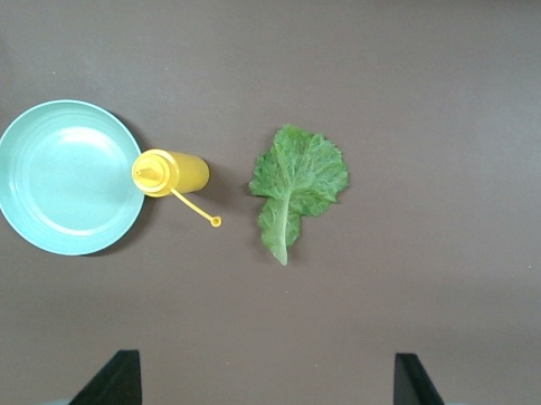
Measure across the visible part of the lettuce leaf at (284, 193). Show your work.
Physical size ~ 13.9 cm
Edges: (259, 225), (327, 141)
Size in the image = sqrt((327 - 259)**2 + (225 - 141)**2) = 108 px
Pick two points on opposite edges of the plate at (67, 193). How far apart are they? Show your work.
Physical size ~ 19.8 cm
Edges: (60, 101), (74, 254)
Size in the image = sqrt((74 - 60)**2 + (254 - 101)**2) = 154 px
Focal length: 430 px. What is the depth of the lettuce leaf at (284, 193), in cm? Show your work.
Depth = focal length * physical size / size in the image = 430 * 13.9 / 108 = 55.3 cm
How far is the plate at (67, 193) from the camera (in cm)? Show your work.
Depth = focal length * physical size / size in the image = 430 * 19.8 / 154 = 55.3 cm
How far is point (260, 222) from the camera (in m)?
0.558
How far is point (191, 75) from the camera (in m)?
0.562
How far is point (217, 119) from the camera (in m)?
0.566
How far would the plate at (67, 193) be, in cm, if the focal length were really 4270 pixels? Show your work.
Depth = focal length * physical size / size in the image = 4270 * 19.8 / 154 = 549.0 cm
